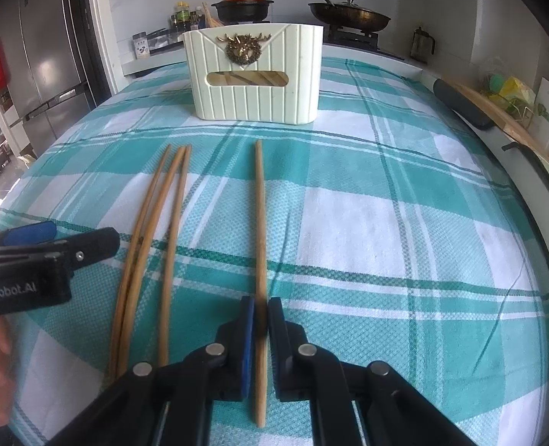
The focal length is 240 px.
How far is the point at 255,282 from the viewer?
0.135m

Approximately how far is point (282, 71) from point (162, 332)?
259mm

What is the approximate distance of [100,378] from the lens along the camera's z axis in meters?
0.085

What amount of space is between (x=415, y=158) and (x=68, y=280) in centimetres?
31.3

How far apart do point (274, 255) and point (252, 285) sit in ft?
0.082

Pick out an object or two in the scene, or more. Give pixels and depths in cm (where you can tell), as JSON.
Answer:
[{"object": "cream utensil holder", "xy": [256, 87], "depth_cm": 23.7}, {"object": "single wooden chopstick", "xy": [259, 214], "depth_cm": 16.8}, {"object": "pot", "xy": [242, 8]}, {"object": "pan", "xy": [347, 15]}, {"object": "dark tray", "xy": [461, 106]}, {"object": "fridge", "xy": [52, 64]}]

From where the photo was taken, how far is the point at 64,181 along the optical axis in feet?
0.702

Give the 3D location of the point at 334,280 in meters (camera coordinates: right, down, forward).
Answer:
(0.037, 0.034, 0.137)

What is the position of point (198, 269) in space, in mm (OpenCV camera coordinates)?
(-48, 29, 140)

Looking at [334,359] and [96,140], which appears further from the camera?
[96,140]

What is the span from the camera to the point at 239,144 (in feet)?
0.767

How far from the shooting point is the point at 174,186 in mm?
190

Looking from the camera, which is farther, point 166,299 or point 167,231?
point 167,231

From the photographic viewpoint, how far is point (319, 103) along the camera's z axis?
319 mm

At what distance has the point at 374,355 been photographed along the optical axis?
0.347 feet

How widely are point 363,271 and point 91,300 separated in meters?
0.185

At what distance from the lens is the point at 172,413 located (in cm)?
4.1

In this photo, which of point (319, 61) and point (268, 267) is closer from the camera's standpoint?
point (268, 267)
